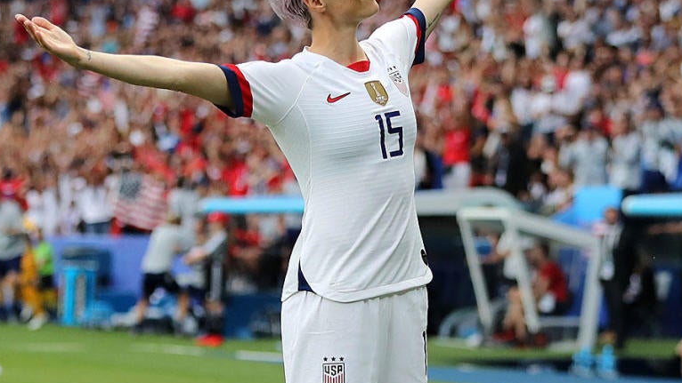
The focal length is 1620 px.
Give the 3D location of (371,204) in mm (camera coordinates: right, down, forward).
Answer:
(94, 41, 4961)

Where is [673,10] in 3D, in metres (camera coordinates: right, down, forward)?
(4.70, -2.57, 23.02)

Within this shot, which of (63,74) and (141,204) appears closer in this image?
(141,204)

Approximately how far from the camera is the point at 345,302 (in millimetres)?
4926

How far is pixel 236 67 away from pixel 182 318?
17914 mm

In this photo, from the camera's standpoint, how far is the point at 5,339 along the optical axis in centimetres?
2096

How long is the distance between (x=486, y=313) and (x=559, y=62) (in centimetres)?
489

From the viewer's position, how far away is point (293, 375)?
502 centimetres

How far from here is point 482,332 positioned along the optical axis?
20.4m

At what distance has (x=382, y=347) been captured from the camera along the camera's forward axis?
4.96 m

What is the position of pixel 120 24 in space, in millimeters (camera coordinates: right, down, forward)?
(-5005, -3802, 36586)

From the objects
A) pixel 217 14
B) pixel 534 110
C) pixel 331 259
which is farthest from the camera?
pixel 217 14

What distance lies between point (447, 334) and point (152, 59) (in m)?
17.0

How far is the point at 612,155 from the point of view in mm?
20673

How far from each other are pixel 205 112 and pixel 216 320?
327 inches

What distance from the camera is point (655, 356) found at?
64.1ft

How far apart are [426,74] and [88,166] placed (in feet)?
22.8

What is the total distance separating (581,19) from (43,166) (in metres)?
10.6

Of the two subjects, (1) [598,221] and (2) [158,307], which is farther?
(2) [158,307]

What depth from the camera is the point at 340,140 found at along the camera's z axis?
496cm

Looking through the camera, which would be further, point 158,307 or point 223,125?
point 223,125

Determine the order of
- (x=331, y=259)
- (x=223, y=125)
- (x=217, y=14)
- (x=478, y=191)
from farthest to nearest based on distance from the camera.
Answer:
(x=217, y=14) > (x=223, y=125) > (x=478, y=191) > (x=331, y=259)

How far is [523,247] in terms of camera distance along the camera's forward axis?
69.0ft
